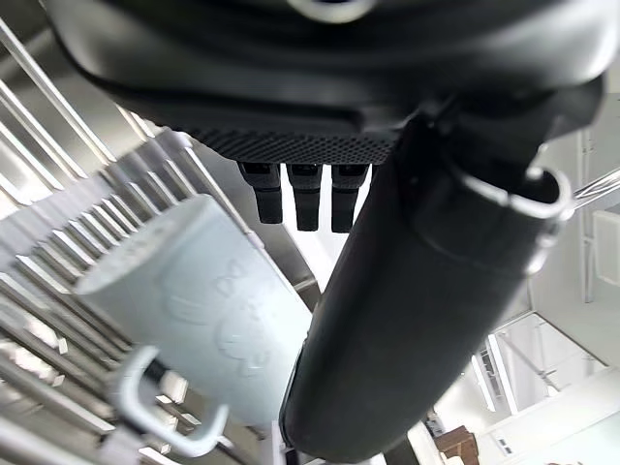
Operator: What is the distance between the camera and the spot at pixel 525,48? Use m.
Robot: Approximately 0.038 m.
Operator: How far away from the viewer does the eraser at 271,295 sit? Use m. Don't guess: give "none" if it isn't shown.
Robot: none
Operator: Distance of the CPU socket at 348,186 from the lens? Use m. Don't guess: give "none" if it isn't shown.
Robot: none
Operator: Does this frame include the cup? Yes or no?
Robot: Yes.
